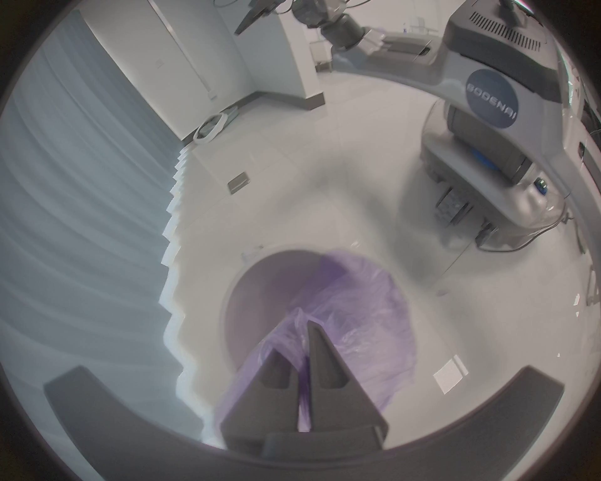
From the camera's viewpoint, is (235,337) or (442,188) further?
(442,188)

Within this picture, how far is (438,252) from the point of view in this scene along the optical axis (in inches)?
14.72

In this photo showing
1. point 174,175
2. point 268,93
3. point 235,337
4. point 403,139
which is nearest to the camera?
point 235,337

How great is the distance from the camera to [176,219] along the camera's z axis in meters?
0.854

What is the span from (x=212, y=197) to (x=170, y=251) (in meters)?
0.377

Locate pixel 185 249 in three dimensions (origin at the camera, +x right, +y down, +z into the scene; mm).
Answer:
(-572, 40, 706)

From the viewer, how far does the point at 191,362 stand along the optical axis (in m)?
0.453

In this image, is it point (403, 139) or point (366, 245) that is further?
point (403, 139)

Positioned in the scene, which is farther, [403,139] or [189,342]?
[403,139]

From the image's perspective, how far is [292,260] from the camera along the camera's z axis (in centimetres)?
24.9

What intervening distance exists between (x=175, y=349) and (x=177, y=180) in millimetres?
1253

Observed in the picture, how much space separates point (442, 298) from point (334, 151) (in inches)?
26.97

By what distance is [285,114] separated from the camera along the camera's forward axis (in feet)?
3.339

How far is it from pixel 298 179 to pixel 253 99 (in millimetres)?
1691

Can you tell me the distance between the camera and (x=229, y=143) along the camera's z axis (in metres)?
1.067

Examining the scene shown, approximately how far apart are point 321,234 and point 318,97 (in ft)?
3.335

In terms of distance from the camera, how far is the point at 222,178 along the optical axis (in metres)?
0.862

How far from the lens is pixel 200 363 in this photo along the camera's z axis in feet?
1.450

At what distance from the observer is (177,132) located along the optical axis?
1363mm

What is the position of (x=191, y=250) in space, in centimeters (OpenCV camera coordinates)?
(-51.9, 4.4, 68.5)

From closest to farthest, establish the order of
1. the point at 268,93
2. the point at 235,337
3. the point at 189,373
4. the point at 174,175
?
the point at 235,337
the point at 189,373
the point at 174,175
the point at 268,93

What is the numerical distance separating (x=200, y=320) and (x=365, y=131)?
110.2 cm

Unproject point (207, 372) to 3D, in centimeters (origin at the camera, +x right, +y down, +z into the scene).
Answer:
(-32.5, 45.9, 42.3)
